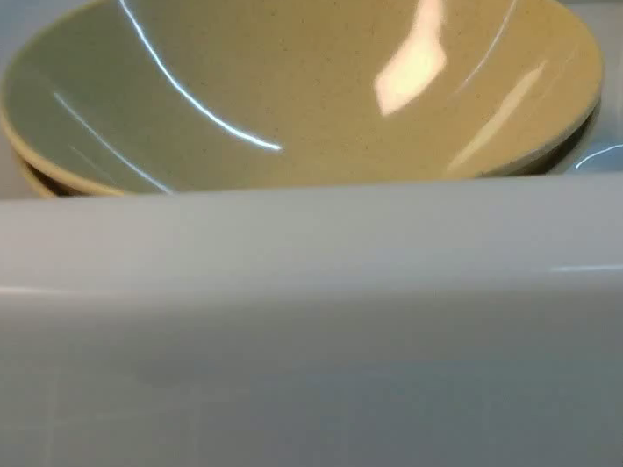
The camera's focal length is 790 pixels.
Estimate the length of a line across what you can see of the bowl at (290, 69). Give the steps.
Real size ≈ 21.1 cm
Edges: (0, 83), (601, 57)
Apparent size = √((601 − 0)² + (83 − 57)²) = 602 px
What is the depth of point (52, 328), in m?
0.144
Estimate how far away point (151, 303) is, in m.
0.141
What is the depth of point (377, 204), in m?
0.149
